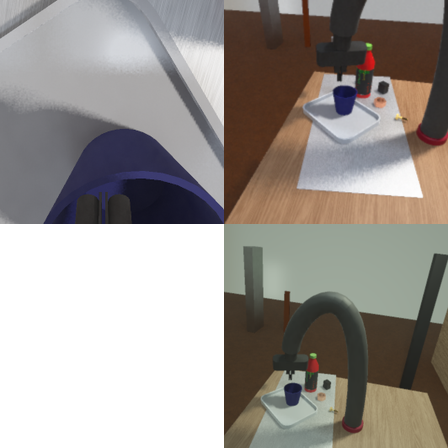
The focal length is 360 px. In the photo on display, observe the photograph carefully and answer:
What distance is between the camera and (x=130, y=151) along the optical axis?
159 millimetres

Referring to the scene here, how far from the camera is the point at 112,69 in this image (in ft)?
0.652

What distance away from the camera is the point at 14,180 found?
0.713 feet

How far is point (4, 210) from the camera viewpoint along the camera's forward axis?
223 mm

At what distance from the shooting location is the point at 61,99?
0.666 feet

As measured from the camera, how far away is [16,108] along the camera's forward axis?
20.4 centimetres
